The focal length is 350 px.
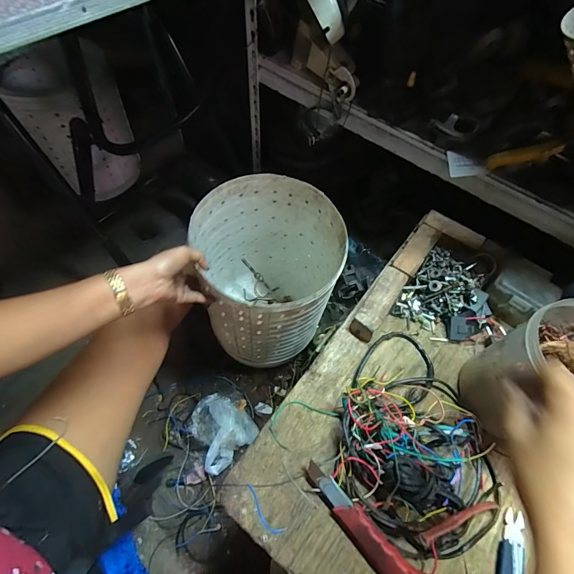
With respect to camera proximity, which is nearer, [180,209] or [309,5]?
[309,5]

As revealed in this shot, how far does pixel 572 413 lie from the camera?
23.7cm

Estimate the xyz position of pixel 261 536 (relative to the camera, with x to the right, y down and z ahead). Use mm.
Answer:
(-31, 296, 412)

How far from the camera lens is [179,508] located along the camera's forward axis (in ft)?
2.25

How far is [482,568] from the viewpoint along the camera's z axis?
1.335 feet

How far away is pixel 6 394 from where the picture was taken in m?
0.78

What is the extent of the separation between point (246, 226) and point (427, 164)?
14.91 inches

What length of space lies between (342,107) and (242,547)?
881 millimetres

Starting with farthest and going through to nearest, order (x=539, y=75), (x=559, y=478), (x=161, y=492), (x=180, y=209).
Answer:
(x=180, y=209)
(x=161, y=492)
(x=539, y=75)
(x=559, y=478)

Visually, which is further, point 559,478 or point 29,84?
point 29,84

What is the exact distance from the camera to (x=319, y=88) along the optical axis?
0.72 meters

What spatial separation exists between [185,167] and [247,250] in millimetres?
416

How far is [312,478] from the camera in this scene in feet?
1.41

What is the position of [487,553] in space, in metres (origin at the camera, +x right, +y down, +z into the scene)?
(0.239, 0.317, 0.415)

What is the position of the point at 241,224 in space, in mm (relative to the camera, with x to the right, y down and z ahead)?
(-93, -127, 703)

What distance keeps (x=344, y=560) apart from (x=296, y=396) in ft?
0.64

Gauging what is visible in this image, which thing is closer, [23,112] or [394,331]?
[394,331]

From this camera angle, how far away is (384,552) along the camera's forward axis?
1.282 ft

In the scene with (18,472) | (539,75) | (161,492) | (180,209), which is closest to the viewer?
(18,472)

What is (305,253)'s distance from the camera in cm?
77.2

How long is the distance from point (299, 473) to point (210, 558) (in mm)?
375

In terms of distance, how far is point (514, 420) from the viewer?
0.26 metres

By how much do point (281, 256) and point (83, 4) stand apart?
0.59 meters
